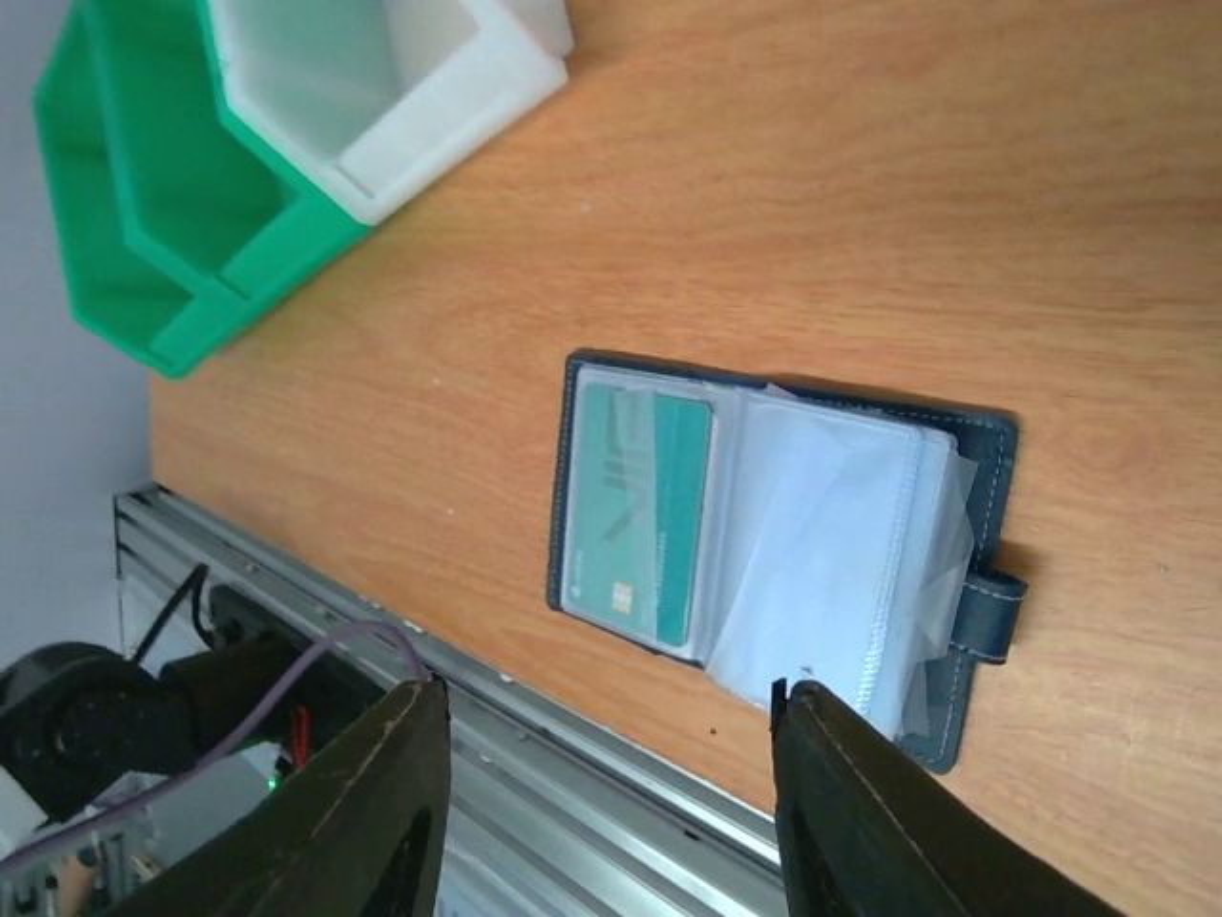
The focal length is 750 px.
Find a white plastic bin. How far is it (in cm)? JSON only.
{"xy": [371, 94], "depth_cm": 32.0}
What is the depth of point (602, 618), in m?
0.281
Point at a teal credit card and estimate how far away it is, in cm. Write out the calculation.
Position in the image: (642, 440)
Edge pixels: (620, 629), (646, 389)
Size in pixels = √((646 − 620)² + (629 − 389)²) = 241 px
Physical size ≈ 8.8 cm
Depth = focal length × physical size ÷ size in pixels = 750 × 8.8 ÷ 241 = 27.4 cm
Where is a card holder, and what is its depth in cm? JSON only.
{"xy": [986, 434], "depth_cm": 19.4}
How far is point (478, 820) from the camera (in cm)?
36.1
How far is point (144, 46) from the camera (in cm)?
37.5
